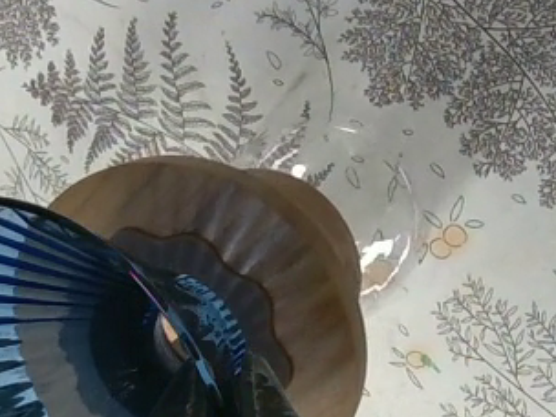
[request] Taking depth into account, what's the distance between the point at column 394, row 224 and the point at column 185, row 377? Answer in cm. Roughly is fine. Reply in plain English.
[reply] About 20 centimetres.
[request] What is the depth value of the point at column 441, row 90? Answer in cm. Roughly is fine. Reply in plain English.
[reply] Depth: 29 centimetres.
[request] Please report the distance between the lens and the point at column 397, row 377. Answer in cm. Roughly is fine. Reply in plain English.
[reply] Estimated at 32 centimetres.
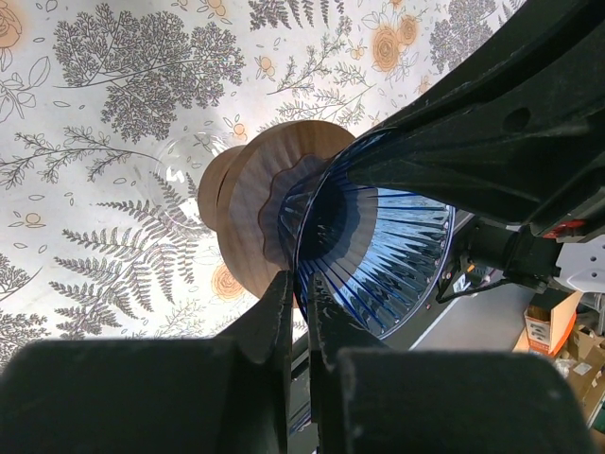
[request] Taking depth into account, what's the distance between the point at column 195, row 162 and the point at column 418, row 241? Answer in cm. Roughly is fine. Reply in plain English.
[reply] About 19 centimetres.
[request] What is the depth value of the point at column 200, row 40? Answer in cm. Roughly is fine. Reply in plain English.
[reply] Depth: 28 centimetres.
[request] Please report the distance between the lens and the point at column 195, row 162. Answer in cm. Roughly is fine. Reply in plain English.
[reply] Estimated at 30 centimetres.
